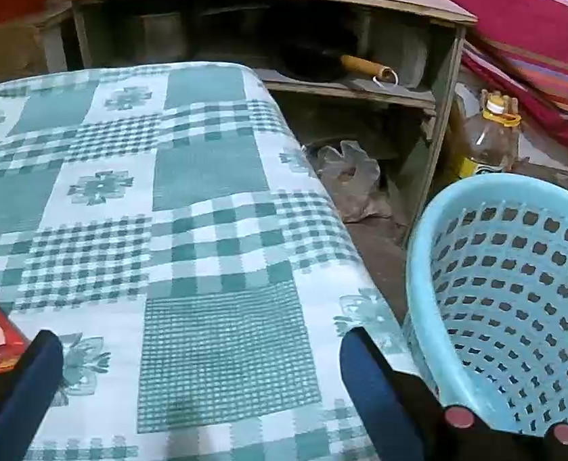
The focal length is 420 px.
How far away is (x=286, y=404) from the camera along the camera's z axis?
17.2 cm

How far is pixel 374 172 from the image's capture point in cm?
94.8

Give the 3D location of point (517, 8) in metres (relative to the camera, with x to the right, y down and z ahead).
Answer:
(0.674, -0.580, 0.891)

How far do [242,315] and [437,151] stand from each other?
2.376 ft

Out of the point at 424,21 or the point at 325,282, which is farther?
the point at 424,21

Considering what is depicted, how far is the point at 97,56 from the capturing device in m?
0.750

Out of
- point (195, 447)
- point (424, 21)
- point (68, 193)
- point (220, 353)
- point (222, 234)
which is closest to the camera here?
point (195, 447)

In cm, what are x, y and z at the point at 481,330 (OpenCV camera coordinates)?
(20.4, 10.0, 38.3)

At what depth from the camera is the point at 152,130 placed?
0.345m

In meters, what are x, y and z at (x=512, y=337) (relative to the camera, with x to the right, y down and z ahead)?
(0.237, 0.107, 0.369)

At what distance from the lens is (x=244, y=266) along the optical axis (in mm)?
234

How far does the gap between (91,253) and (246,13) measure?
89.5 cm

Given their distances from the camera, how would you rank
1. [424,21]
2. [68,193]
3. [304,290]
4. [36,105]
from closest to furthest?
1. [304,290]
2. [68,193]
3. [36,105]
4. [424,21]

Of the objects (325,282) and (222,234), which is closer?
(325,282)

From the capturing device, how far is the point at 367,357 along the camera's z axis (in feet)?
0.336

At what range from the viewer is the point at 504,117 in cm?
93.6

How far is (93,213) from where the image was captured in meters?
0.259

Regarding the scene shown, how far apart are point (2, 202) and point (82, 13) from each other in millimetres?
600

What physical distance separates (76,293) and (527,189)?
0.332 meters

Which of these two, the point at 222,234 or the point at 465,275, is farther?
the point at 465,275

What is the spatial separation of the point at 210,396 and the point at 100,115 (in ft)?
1.008

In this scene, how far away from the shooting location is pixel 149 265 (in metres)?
0.230

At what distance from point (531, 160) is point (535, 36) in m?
0.509
